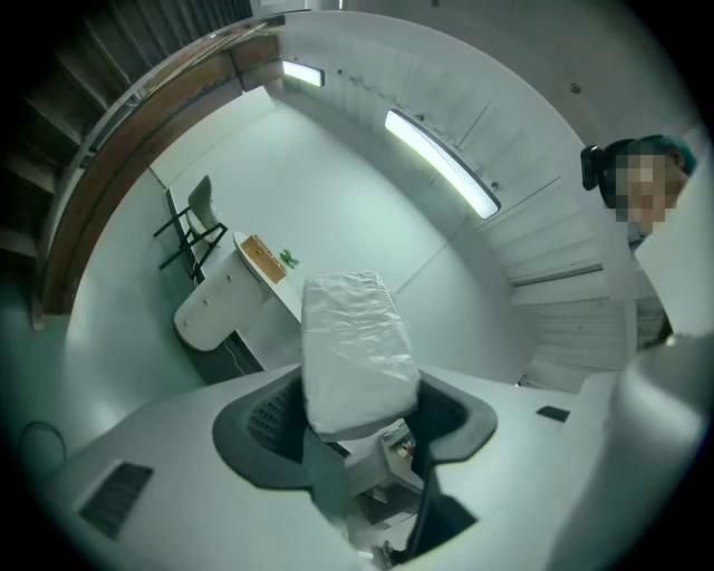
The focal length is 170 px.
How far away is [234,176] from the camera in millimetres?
1616

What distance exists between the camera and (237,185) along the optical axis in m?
1.597

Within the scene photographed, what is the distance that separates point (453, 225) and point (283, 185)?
1.912m

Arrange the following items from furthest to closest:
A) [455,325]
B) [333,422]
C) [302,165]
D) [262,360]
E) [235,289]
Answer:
1. [302,165]
2. [455,325]
3. [262,360]
4. [235,289]
5. [333,422]

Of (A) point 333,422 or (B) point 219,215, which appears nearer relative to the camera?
(A) point 333,422

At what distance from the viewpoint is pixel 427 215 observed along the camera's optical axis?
1664 millimetres

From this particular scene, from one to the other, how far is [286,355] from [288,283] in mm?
628

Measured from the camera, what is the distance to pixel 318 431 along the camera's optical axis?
0.065 meters

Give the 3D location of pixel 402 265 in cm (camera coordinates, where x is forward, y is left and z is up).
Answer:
(156.0, -44.5, 15.7)

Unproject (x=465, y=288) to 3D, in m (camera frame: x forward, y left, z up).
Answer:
(1.572, -1.147, -0.060)

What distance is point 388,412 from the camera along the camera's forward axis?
0.243ft

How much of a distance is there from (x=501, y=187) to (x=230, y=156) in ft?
10.417

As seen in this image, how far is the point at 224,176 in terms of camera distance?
161.1 centimetres

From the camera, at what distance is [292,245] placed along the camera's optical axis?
1.521m

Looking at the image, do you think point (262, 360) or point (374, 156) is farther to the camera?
point (374, 156)

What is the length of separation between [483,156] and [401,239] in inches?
42.76

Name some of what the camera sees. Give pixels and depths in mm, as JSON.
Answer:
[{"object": "tissue pack", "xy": [354, 349], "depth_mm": 94}]

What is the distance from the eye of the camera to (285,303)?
90.7cm
